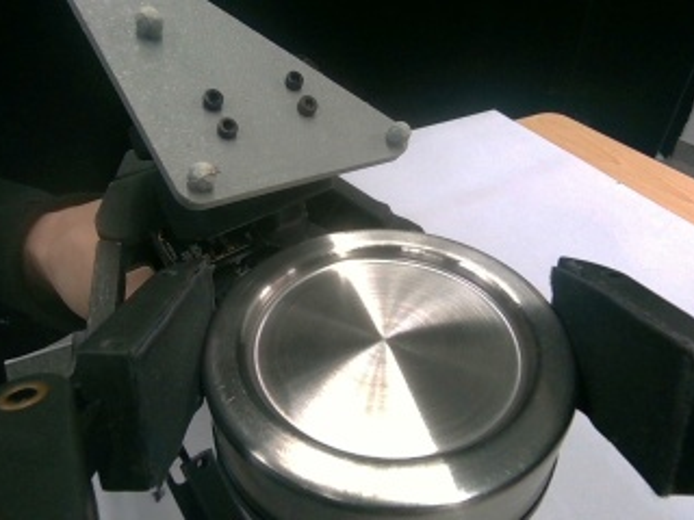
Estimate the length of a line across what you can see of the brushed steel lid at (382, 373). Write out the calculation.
Physical span: about 6.1 cm
Edge pixels: (204, 373), (571, 373)
Span in pixels = 571 - 204 = 367 px
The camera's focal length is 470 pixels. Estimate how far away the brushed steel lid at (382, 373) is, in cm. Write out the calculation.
Depth = focal length * physical span / span in pixels = 470 * 6.1 / 367 = 7.8 cm
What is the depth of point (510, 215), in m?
0.421
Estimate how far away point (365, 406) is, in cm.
7.4
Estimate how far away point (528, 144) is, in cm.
51.9
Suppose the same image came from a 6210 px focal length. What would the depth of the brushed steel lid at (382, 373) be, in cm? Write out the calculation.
Depth = focal length * physical span / span in pixels = 6210 * 6.1 / 367 = 103.2 cm
